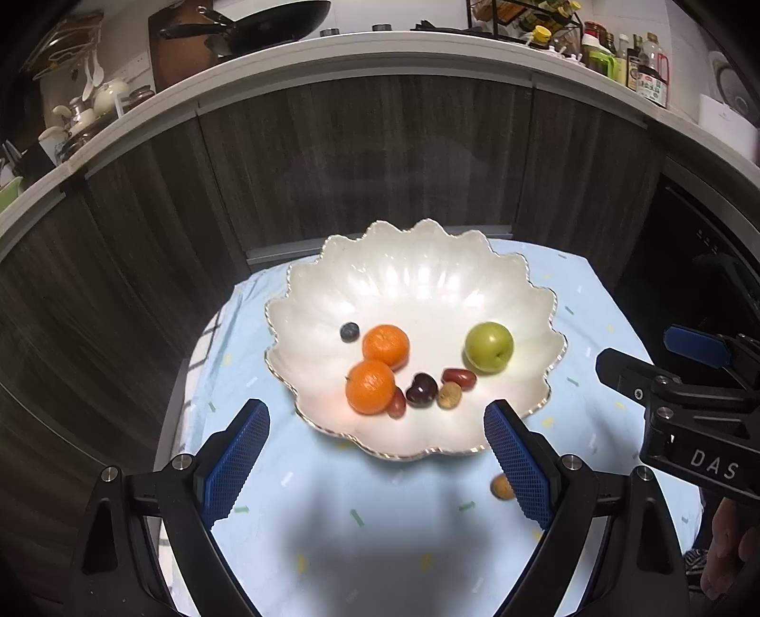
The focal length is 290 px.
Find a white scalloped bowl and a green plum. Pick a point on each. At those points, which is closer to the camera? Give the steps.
White scalloped bowl: at (433, 284), depth ≈ 35.4 cm
Green plum: at (489, 343), depth ≈ 25.0 cm
Depths: 25.0 < 35.4
Answer: green plum
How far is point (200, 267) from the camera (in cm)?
57.5
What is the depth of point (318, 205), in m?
0.508
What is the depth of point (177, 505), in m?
0.049
